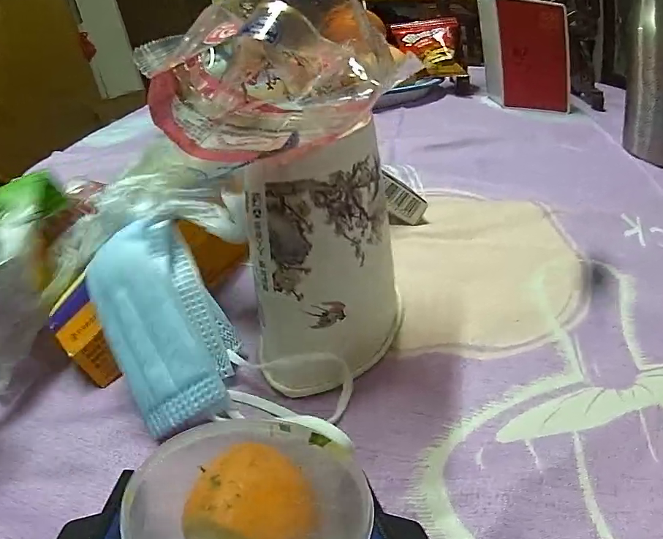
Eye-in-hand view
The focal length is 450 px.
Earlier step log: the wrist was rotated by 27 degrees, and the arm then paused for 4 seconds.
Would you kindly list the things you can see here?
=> There is an orange fruit, a translucent round container, a blue face mask, a white container with an ink-style picture, clear plastic packaging, some boxes, a red snack packet and a metallic cylinder on a purple tablecloth.
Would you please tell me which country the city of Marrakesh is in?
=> Marrakesh is in Morocco.
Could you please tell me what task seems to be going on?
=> Possibly moving an orange fruit
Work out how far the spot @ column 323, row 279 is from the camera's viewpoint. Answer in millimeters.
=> 135
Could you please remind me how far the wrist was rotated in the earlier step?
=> 27 degrees
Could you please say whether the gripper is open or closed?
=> It looks open, with its dark parts spread apart at the bottom of the view.
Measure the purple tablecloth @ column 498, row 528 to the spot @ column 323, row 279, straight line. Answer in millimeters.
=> 87
